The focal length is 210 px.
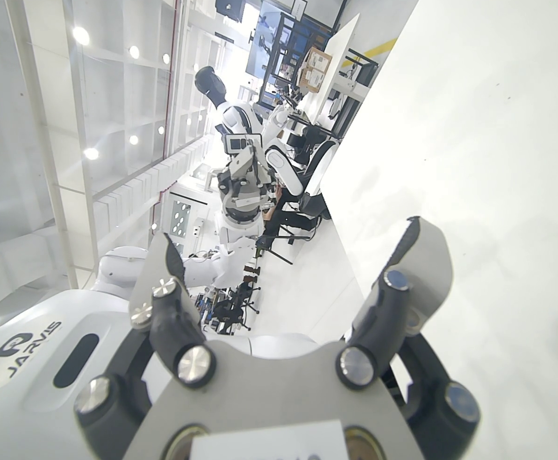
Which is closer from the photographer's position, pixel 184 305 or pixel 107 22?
pixel 184 305

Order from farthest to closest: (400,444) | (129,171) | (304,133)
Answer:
(129,171)
(304,133)
(400,444)

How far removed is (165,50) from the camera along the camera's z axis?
381.0 cm

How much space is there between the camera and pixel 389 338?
0.07 m

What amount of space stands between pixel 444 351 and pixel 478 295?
61mm

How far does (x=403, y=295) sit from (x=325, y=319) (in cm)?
180.8

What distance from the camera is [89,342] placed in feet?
1.14

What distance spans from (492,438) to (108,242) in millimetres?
5149

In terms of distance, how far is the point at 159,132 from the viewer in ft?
15.06

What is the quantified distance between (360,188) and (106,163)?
4.66 meters

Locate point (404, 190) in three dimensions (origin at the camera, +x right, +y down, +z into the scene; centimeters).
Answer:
(18.0, -5.7, 28.2)

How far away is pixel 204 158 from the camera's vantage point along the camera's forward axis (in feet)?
16.57

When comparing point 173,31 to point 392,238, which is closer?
point 392,238

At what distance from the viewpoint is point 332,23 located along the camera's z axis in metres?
3.57

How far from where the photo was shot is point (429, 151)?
0.25 meters

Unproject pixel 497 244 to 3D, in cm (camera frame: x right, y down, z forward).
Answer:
(18.5, 1.2, 16.4)

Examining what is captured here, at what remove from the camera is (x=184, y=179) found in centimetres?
484.3
